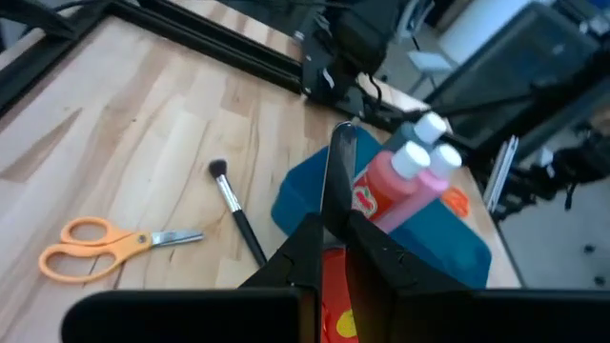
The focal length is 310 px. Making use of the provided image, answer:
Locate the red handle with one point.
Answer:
[333,285]

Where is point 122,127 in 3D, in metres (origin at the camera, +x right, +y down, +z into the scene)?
(-0.207, -0.053, 0.344)

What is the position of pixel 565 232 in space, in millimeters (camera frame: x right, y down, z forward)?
(1955, 434, 2303)

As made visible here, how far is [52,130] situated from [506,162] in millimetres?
723

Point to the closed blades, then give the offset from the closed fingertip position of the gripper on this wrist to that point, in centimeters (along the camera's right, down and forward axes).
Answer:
[339,171], offset (0.1, -2.0, -0.9)

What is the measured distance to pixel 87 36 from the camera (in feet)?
1.309

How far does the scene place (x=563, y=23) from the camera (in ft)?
3.626

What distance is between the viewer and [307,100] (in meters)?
0.547

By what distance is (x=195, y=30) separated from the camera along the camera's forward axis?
1.650 ft

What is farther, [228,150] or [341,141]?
[228,150]

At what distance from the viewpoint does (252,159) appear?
0.405 metres

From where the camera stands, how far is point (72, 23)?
0.377m

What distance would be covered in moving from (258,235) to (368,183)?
136 mm

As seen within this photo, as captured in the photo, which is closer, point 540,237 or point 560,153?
point 560,153

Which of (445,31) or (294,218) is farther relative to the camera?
(445,31)

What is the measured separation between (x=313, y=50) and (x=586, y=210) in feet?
11.106

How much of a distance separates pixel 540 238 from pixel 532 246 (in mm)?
183

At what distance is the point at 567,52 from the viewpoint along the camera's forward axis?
1.082 meters

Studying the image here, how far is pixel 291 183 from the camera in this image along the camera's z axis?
1.064ft
